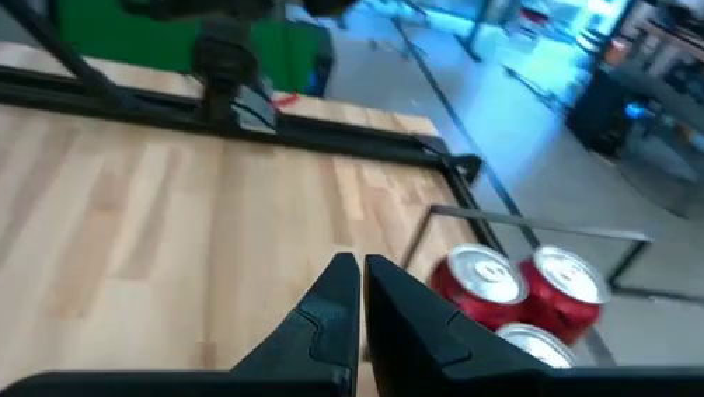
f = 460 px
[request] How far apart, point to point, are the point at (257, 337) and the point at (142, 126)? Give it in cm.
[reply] 38.3 centimetres
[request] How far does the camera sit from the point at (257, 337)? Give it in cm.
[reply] 41.8 centimetres
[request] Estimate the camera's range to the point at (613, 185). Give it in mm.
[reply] 2972 millimetres
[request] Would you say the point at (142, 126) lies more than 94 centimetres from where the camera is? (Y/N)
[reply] N
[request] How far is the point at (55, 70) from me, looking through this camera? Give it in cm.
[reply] 70.1 centimetres
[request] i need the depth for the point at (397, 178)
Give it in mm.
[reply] 714 millimetres
